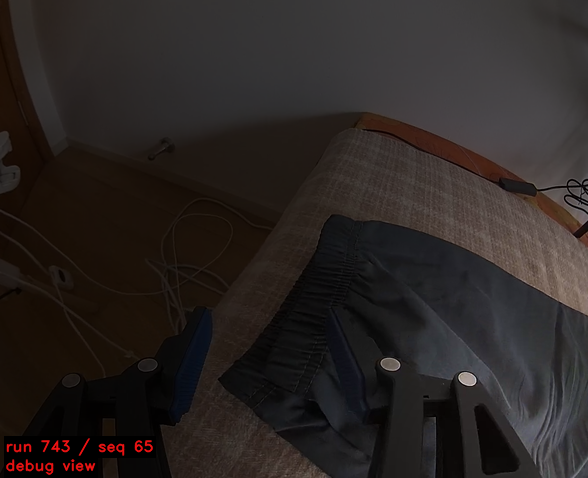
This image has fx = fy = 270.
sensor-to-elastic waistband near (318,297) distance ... 15.9 cm
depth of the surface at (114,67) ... 50.0 cm
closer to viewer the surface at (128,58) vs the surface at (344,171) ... the surface at (344,171)
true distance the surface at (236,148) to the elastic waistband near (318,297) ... 50.4 cm
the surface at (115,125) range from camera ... 68.3 cm
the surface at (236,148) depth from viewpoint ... 58.0 cm
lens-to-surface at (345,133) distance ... 32.9 cm
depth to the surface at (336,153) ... 29.7 cm
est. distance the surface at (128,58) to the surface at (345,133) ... 58.5 cm
